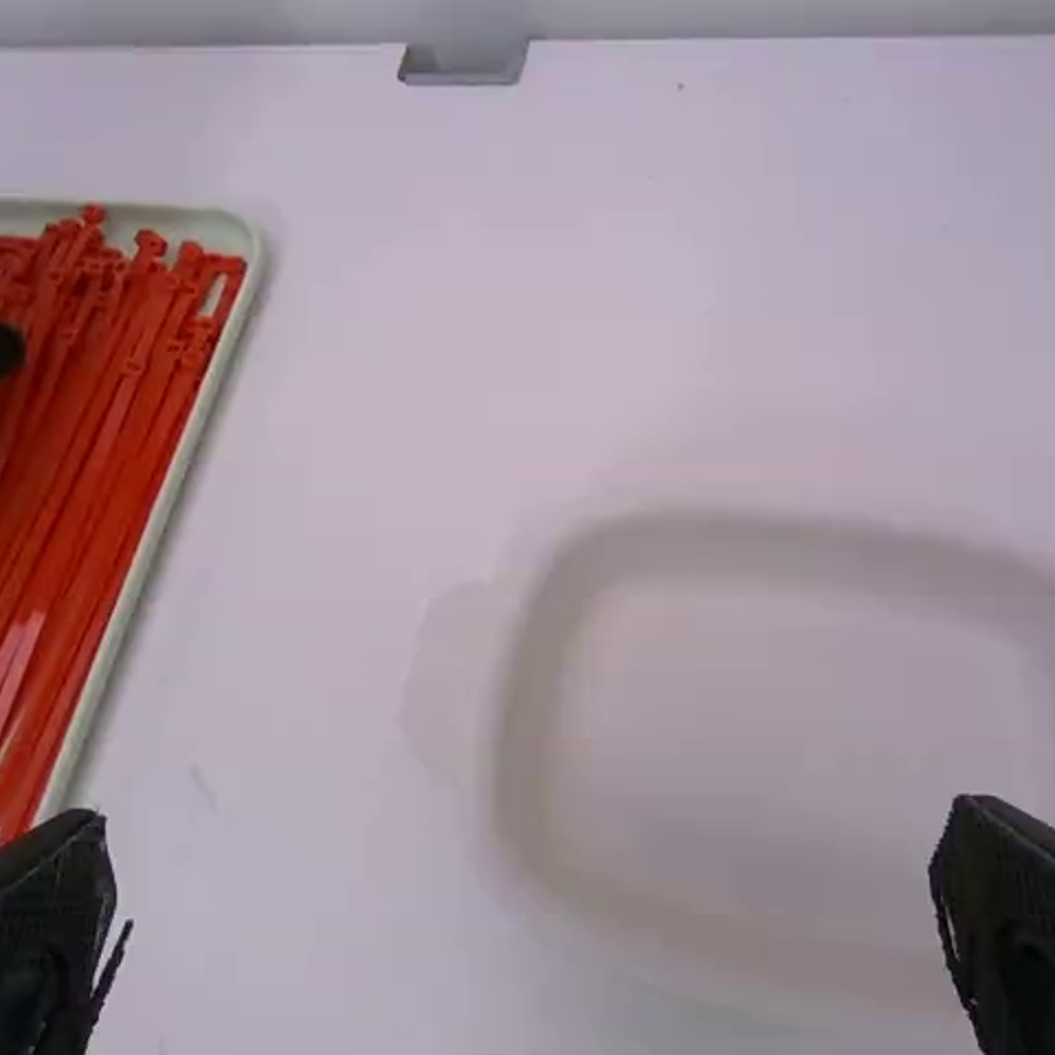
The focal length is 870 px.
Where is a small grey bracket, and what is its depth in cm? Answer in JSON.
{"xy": [489, 67], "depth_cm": 43.3}
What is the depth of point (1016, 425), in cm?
31.2
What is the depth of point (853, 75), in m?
0.392
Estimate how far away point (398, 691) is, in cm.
30.9
